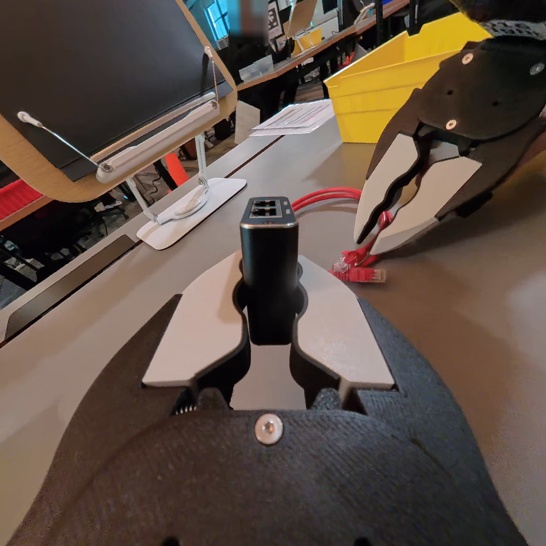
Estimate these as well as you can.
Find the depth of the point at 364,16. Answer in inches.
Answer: about 109.9 in
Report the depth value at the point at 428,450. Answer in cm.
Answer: about 5.0 cm
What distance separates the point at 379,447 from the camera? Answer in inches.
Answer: about 1.9 in
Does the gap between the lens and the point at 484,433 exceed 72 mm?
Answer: yep
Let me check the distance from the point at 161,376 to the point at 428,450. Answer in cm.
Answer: about 6.7 cm
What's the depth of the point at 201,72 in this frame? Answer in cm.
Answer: about 36.0 cm
